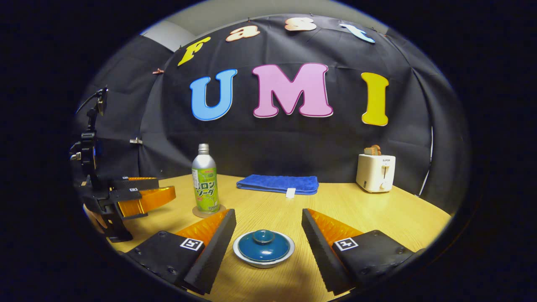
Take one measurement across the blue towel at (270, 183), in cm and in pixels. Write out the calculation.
Actual size ≈ 37.4 cm
Opposite edges: (236, 183), (318, 185)
Apparent size = √((318 - 236)² + (185 - 183)²) = 82 px
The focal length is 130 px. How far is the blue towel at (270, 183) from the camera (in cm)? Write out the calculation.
Depth = focal length × actual size / apparent size = 130 × 37.4 / 82 = 59.3 cm
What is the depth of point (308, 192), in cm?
50.7
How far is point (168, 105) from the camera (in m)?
0.79
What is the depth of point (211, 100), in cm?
69.7
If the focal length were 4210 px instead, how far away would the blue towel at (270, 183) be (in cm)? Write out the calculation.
Depth = focal length × actual size / apparent size = 4210 × 37.4 / 82 = 1920.2 cm
